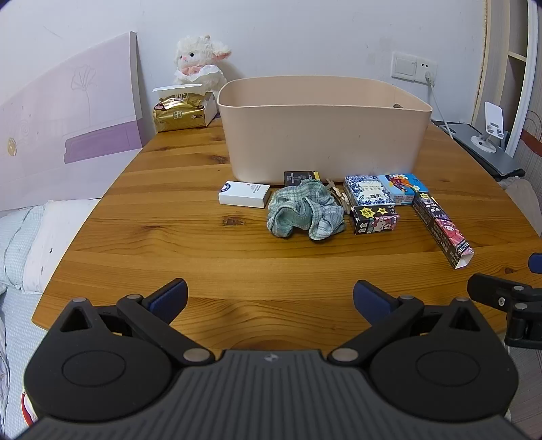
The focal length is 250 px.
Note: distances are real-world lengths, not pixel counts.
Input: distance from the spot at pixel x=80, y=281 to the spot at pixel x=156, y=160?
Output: It comes to 28.0 centimetres.
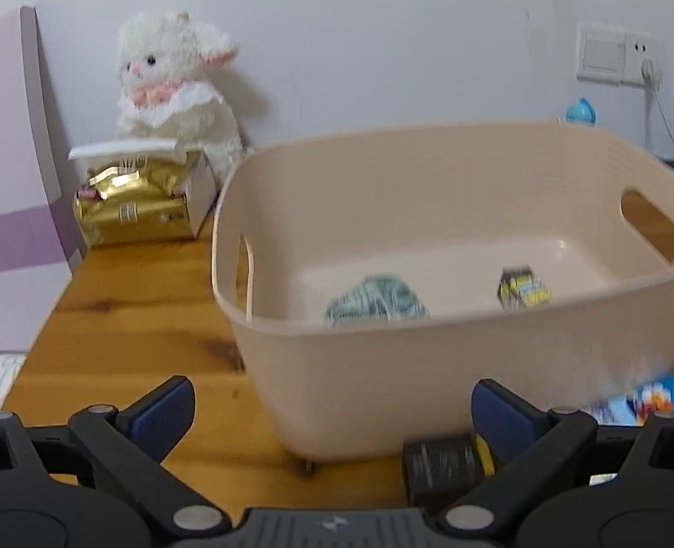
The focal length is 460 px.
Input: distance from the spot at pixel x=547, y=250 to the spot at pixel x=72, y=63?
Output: It comes to 65.8 centimetres.
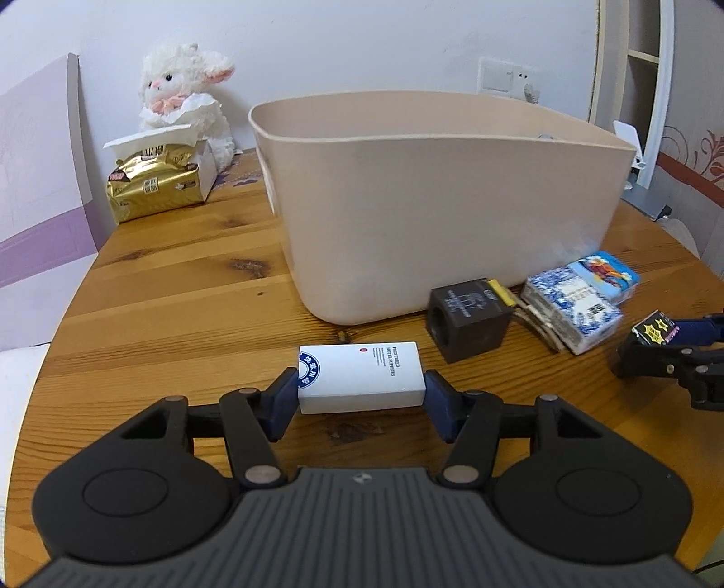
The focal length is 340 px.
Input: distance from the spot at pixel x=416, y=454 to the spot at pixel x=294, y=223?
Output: It comes to 12.7 centimetres.
